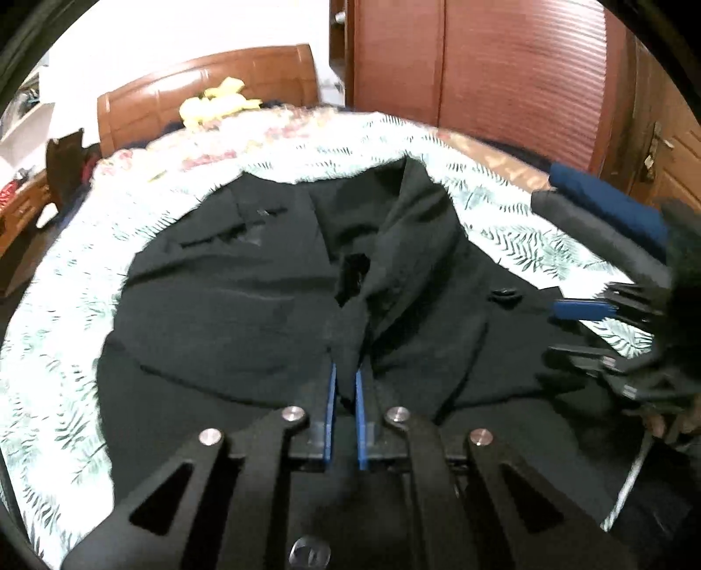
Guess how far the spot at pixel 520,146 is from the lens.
66.1 cm.
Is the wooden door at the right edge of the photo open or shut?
It looks shut
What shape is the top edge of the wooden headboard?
The top edge of the headboard is gently curved.
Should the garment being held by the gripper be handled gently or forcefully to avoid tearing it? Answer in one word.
Gently
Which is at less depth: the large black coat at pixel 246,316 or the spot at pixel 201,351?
The spot at pixel 201,351.
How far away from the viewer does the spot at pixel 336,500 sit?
12.9 cm.
